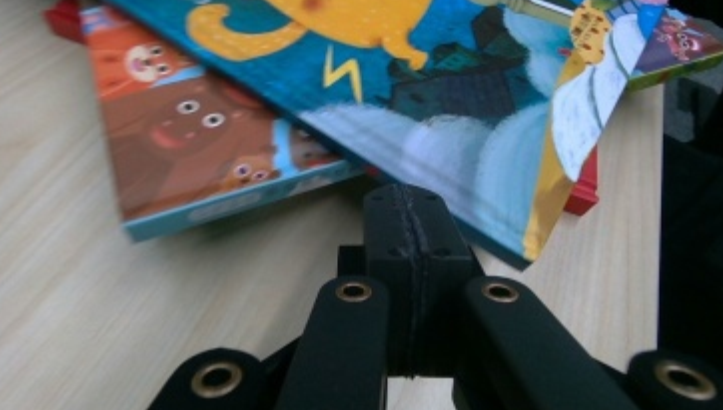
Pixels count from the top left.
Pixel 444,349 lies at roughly 3 inches from the camera.
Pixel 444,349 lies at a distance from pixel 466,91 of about 4 inches.
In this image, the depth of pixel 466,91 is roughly 6 inches.
